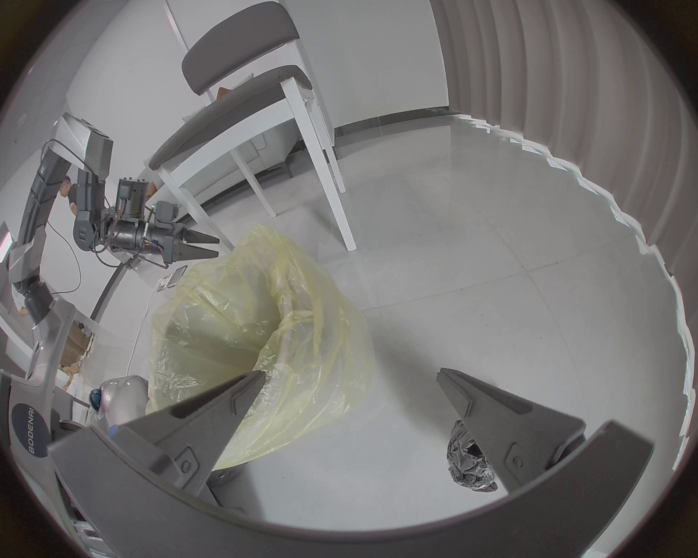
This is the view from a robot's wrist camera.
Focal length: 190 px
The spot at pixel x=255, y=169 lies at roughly 39.5 in from the camera.
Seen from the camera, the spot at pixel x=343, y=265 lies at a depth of 19.8 in.
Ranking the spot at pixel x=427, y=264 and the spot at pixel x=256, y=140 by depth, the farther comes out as the spot at pixel x=256, y=140.
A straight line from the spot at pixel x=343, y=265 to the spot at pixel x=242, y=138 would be 14.7 in long.
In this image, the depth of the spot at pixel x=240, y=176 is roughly 40.2 in.
